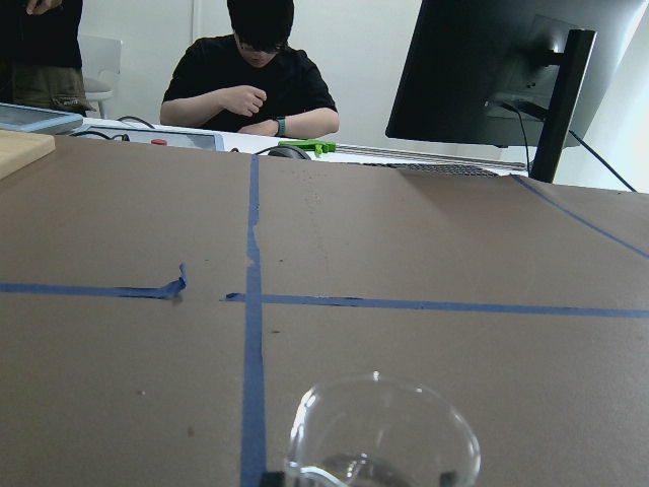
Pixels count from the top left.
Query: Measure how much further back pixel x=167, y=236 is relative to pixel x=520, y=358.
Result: Around 9.3 cm
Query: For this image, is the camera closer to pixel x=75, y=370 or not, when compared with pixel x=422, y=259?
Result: Yes
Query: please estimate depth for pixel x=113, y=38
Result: Around 222.2 cm
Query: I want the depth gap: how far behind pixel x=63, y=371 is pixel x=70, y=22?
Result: Around 125.7 cm
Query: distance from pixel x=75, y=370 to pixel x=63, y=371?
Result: Around 0.5 cm
